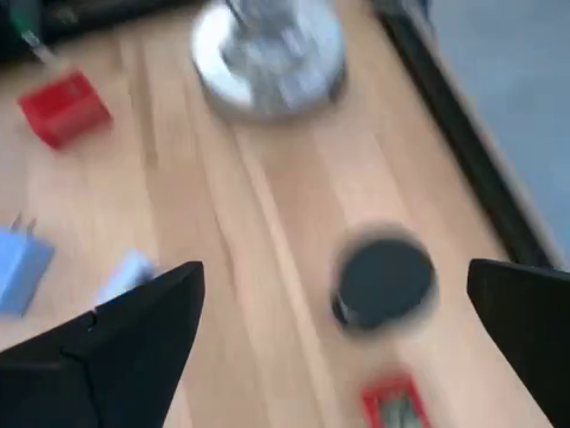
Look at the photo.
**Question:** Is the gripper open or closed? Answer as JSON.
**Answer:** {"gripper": "open"}

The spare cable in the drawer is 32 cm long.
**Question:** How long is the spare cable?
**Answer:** The spare cable is 32 cm long.

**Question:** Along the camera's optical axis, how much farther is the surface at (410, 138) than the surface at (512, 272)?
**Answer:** Roughly 22.5 centimetres.

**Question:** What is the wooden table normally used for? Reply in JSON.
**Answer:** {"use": "holding things or working on"}

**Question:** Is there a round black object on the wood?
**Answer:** Yes, there is a round black object on the wood.

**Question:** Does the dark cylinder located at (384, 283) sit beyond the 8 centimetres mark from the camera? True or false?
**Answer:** True.

